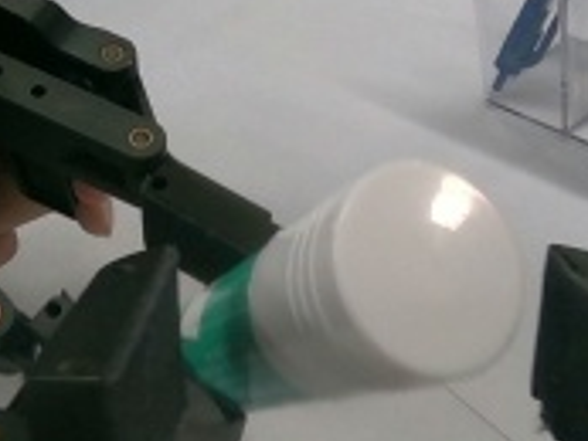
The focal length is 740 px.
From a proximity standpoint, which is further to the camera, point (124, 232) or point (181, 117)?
point (181, 117)

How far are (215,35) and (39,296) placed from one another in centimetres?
18.6

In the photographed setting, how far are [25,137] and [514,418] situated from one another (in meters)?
0.141

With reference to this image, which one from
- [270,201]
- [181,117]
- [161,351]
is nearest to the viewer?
[161,351]

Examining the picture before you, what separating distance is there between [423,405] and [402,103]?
0.494 feet

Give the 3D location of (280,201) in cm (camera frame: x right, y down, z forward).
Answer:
(-0.5, -0.7, 28.7)

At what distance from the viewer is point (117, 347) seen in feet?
0.250

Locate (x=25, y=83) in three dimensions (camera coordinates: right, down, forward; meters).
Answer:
(-0.058, -0.030, 0.161)

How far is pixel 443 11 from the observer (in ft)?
1.189

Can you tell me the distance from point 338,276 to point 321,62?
0.897 ft

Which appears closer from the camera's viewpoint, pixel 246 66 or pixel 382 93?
pixel 382 93

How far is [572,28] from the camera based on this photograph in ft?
0.781

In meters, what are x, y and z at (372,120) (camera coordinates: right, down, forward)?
(0.033, -0.041, 0.311)

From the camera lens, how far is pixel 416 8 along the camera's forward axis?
371 mm

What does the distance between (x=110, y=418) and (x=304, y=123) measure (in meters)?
0.259

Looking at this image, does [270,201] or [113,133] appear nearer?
[113,133]

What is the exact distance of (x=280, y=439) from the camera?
8.14 inches

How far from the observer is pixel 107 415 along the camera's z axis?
0.233 feet

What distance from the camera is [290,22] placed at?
0.395 m

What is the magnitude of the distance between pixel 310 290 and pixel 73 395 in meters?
0.039

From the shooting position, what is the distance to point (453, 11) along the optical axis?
0.360m

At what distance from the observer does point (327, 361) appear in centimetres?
10.2

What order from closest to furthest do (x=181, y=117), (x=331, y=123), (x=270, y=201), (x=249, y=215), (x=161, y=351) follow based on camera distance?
(x=161, y=351)
(x=249, y=215)
(x=270, y=201)
(x=331, y=123)
(x=181, y=117)
